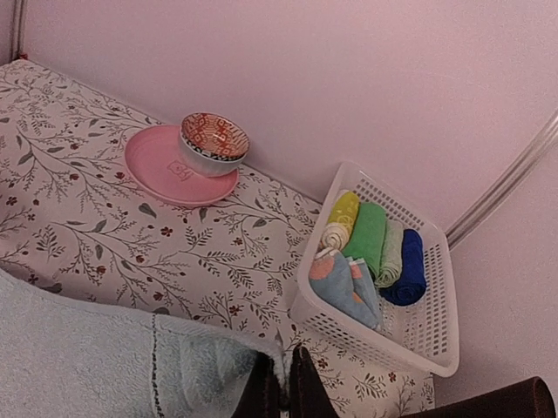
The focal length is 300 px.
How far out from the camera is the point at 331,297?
1.233ft

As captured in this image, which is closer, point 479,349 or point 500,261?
point 479,349

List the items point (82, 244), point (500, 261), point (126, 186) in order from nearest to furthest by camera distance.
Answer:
point (82, 244)
point (126, 186)
point (500, 261)

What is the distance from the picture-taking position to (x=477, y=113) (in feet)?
1.47

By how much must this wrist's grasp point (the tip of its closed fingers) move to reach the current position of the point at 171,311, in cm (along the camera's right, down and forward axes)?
(-12.9, 7.0, 22.5)

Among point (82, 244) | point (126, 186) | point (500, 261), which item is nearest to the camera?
point (82, 244)

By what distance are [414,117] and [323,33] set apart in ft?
0.72

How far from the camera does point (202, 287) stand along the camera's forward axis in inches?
14.14

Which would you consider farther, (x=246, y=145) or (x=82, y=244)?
(x=246, y=145)

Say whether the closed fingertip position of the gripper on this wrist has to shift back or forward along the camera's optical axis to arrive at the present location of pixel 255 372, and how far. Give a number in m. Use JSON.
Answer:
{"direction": "back", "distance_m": 0.018}

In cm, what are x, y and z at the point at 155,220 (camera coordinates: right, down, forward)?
(-17.7, 2.0, 39.5)

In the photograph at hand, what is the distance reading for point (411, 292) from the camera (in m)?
0.46

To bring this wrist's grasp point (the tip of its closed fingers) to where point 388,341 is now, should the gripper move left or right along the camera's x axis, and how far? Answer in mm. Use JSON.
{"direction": "right", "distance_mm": 119}

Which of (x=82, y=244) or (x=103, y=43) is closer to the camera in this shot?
(x=82, y=244)

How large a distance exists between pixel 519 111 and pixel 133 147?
702 millimetres

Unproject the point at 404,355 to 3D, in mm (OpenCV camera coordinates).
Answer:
(140, 169, 289)

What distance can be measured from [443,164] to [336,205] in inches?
9.41

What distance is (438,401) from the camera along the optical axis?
0.42m

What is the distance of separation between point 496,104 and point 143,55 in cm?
68.2

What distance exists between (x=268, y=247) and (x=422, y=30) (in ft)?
1.43

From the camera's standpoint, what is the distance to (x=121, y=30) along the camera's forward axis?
18.14 inches

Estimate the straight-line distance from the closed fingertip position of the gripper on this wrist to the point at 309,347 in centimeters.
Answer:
30.7

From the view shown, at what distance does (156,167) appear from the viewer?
0.46 metres

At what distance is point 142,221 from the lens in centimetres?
38.3

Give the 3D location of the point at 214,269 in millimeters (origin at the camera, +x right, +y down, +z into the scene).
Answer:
(-89, 84, 386)

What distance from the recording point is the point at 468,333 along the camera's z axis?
1.494 feet

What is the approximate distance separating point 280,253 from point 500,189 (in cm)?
47.8
